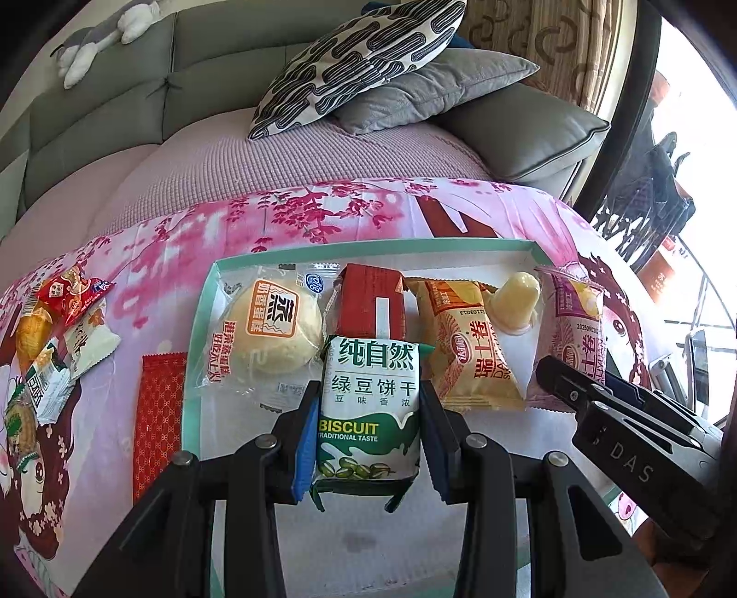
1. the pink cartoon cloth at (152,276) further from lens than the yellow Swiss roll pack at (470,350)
yes
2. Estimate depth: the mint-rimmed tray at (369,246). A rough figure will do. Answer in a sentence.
The range from the camera to the mint-rimmed tray at (369,246) is 8 inches.
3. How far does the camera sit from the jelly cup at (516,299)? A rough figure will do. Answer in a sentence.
The image puts the jelly cup at (516,299) at a depth of 8 inches.
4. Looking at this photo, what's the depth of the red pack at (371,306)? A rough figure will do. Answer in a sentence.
Along the camera's viewing axis, the red pack at (371,306) is 7 inches out.
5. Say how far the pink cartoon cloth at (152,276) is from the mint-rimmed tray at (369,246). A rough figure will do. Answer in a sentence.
The pink cartoon cloth at (152,276) and the mint-rimmed tray at (369,246) are 8 inches apart.
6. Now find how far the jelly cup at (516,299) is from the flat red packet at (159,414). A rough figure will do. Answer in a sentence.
Taking depth into account, the flat red packet at (159,414) and the jelly cup at (516,299) are 10 inches apart.
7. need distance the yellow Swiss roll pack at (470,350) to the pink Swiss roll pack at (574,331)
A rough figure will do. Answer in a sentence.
A string stretched from the yellow Swiss roll pack at (470,350) to the pink Swiss roll pack at (574,331) would measure 3 inches.
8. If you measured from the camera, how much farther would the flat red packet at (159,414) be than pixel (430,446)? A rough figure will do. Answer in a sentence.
The range offset of the flat red packet at (159,414) beyond pixel (430,446) is 2 inches.
